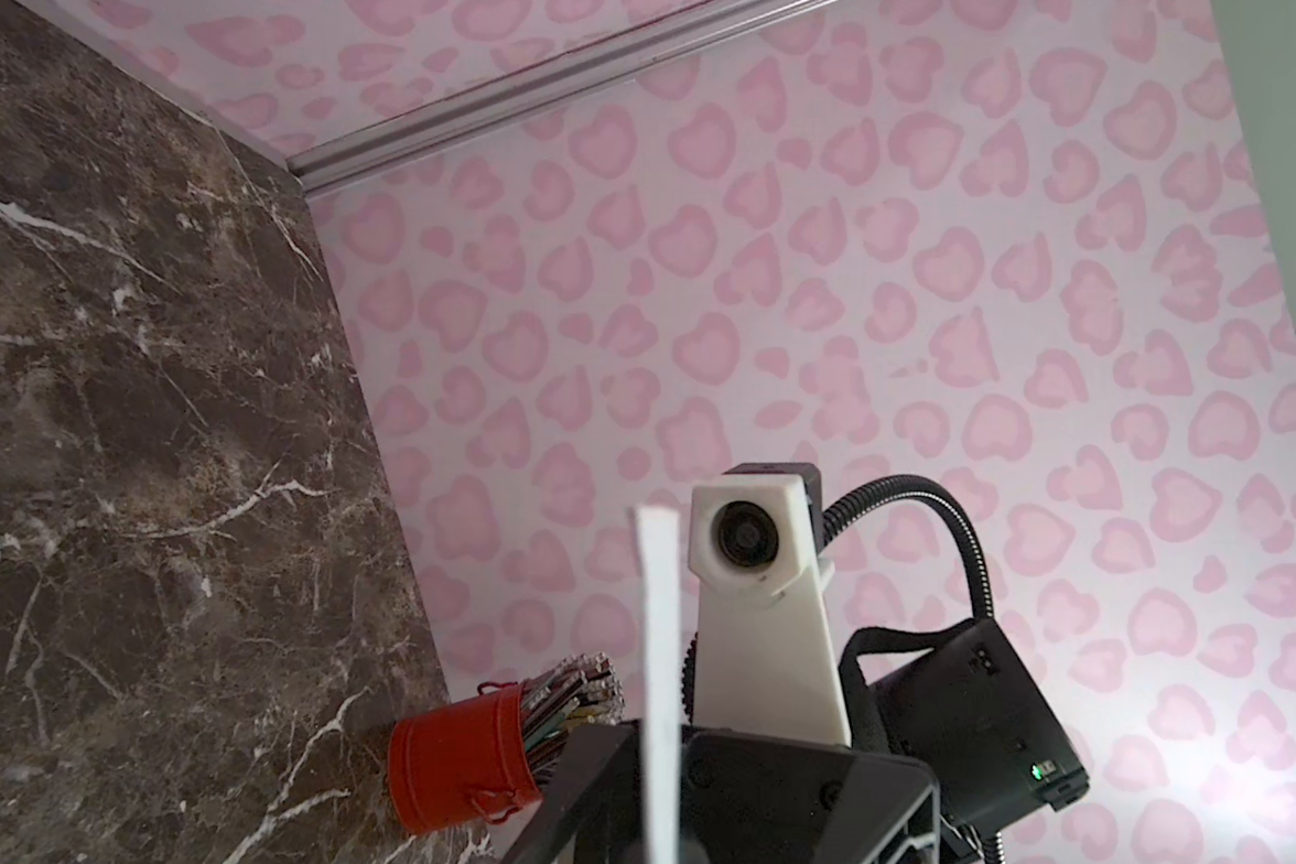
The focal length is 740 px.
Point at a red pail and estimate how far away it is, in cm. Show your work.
Position in the image: (462, 762)
Opposite edges: (388, 773), (523, 750)
Size in pixels = √((523 − 388)² + (773 − 750)²) = 137 px
Physical size ≈ 11.1 cm
Depth = focal length × physical size ÷ size in pixels = 740 × 11.1 ÷ 137 = 60.0 cm
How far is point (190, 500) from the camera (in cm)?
46.3
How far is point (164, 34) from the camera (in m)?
0.549
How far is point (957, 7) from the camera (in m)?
0.759
